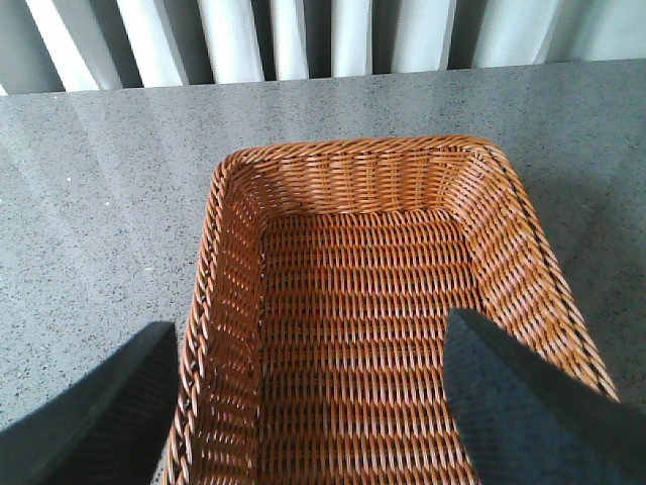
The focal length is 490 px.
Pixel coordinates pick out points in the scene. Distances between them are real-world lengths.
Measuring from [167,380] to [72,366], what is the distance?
317 millimetres

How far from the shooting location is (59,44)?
1.870ft

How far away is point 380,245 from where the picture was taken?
0.42m

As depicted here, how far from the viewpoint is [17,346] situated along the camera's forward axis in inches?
15.06

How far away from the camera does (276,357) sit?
357 millimetres

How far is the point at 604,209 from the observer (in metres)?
0.46

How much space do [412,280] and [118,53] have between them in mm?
461

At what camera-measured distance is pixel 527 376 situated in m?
0.08

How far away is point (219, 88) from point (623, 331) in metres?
0.49

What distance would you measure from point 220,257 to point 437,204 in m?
0.20

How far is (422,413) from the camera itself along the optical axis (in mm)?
327

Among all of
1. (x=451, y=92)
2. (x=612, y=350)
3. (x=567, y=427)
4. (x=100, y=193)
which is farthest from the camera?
(x=451, y=92)

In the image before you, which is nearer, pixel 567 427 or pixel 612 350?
pixel 567 427

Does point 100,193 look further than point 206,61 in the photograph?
No

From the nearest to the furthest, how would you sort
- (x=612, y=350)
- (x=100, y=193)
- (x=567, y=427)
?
(x=567, y=427), (x=612, y=350), (x=100, y=193)

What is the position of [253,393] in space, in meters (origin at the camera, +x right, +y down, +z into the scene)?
(-0.047, 0.117, 0.336)

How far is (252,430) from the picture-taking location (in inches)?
12.66

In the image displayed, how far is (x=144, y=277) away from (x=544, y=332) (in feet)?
1.02

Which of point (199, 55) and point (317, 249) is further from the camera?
point (199, 55)

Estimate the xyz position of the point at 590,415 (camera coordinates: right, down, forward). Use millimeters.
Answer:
(38, 28, 71)

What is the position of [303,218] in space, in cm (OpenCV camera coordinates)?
(-1.8, -0.1, 44.6)

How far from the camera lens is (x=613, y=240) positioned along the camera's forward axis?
17.09 inches

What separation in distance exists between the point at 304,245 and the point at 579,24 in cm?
45.7
